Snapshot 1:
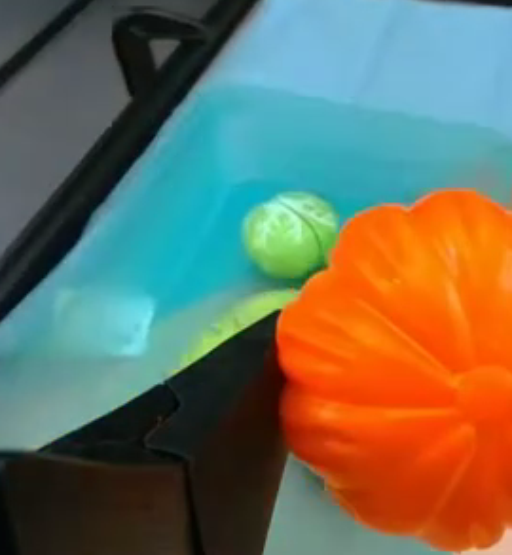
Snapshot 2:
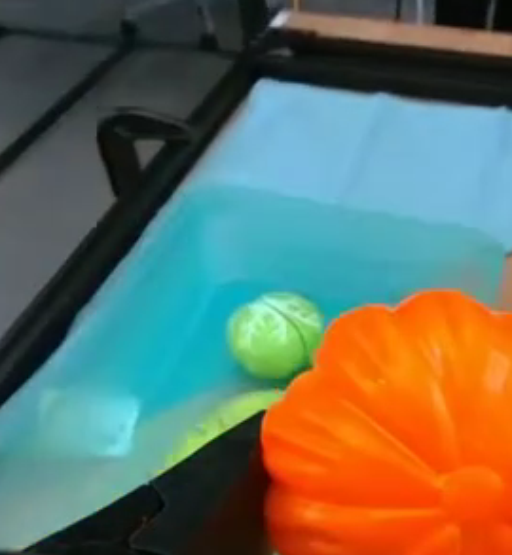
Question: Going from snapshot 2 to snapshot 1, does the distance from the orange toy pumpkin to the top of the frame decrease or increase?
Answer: decrease

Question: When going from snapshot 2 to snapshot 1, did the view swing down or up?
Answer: down

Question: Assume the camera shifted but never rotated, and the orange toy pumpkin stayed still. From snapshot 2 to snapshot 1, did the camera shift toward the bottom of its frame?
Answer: yes

